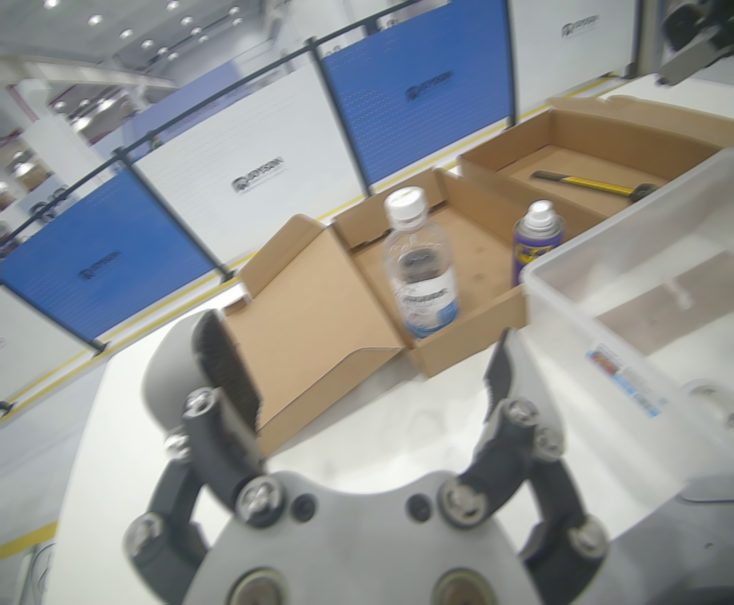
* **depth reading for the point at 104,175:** 1.9 meters
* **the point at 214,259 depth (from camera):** 2.4 meters
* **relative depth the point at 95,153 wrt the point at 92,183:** 0.4 meters
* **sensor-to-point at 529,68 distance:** 2.2 meters
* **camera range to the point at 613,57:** 2.2 meters
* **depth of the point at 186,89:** 2.3 meters
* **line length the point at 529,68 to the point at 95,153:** 3.9 meters
